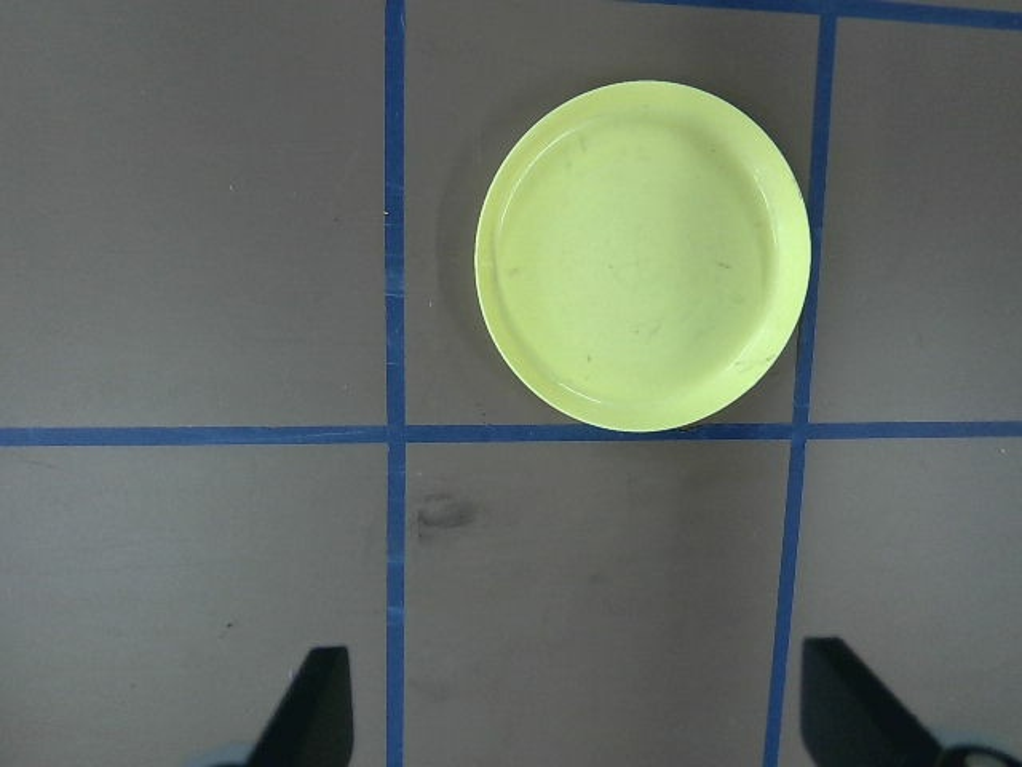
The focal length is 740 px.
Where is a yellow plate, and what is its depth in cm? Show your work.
Location: (644, 232)
Opposite edges: (641, 82), (641, 430)
Size in pixels = 430 − 82 = 348 px
True size ≈ 18.6 cm
Distance from the camera = focal length × true size / size in pixels = 740 × 18.6 / 348 = 39.6 cm
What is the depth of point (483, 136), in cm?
39.3
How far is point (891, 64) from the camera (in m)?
0.41
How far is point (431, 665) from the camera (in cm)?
43.6
